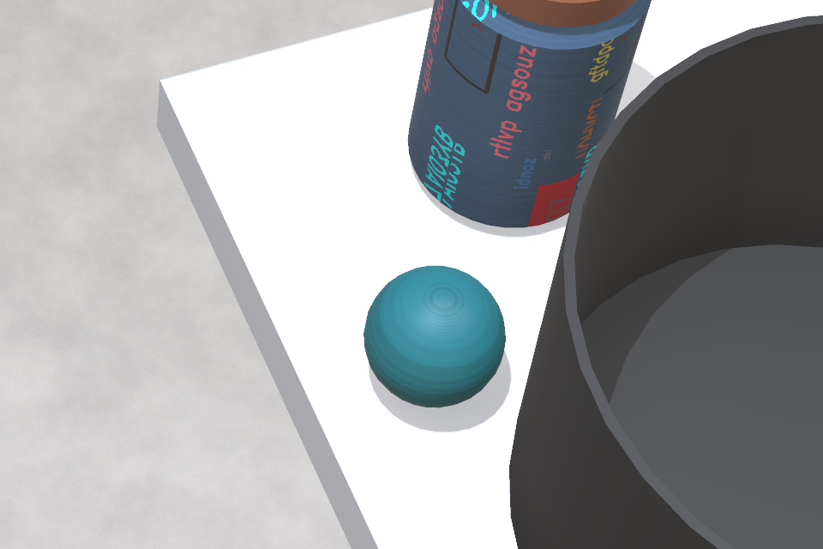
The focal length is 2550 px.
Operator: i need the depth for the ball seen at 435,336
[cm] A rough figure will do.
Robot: 75 cm, roughly.
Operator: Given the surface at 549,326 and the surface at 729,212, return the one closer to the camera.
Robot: The surface at 549,326 sits closer.
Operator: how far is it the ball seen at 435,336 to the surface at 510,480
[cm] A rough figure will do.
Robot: About 5 cm, straight-line.
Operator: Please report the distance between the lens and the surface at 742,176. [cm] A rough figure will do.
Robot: Somewhere near 79 cm.
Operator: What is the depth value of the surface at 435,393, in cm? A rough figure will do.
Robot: It's 76 cm away.
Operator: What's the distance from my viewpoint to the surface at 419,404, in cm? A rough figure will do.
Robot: Roughly 76 cm.
